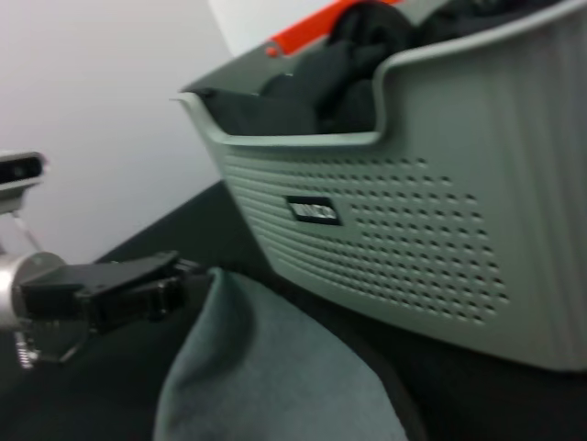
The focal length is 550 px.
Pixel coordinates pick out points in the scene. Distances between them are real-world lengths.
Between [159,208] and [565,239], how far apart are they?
0.711m

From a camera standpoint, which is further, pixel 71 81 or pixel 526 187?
pixel 71 81

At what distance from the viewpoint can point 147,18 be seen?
80.0 centimetres

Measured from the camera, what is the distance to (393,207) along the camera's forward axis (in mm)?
282

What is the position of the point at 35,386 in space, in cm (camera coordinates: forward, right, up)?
(56.4, -26.6, -16.5)

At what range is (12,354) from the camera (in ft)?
2.141

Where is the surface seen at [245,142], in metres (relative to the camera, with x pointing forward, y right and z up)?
(0.358, -0.035, 0.051)

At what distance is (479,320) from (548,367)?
4.1cm

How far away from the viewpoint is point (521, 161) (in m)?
0.213

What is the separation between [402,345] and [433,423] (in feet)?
0.232

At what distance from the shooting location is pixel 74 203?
2.580ft

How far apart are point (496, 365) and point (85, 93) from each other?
25.88 inches

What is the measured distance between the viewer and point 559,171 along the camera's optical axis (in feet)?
0.692

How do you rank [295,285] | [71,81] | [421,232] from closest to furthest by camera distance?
[421,232]
[295,285]
[71,81]

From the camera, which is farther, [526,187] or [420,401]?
[420,401]

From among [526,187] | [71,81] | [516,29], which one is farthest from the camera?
[71,81]

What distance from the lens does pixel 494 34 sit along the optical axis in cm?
18.5

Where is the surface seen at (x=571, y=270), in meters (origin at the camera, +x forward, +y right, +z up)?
(0.239, 0.116, -0.021)

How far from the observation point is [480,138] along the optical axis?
21.7 cm

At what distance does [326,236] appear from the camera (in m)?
0.359

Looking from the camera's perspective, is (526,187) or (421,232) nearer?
(526,187)

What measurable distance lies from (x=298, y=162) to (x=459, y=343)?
0.145 m

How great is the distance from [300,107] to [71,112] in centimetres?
52.3
